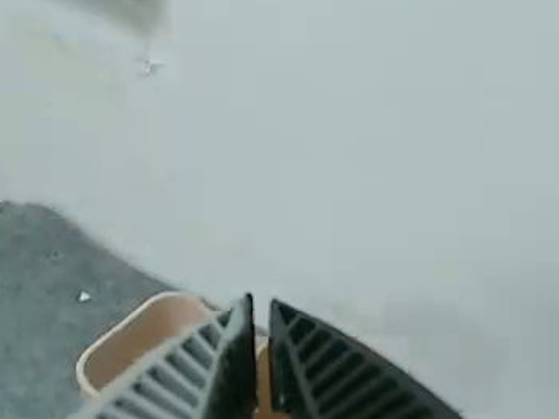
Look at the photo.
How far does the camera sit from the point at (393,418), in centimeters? 9.3 centimeters
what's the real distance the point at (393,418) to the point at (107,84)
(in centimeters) 49.3 centimeters
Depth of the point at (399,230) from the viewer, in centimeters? 49.5 centimeters
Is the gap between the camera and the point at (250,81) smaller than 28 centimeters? no
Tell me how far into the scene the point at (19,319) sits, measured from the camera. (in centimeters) 54.0 centimeters
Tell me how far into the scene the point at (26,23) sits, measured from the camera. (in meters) 0.554 meters
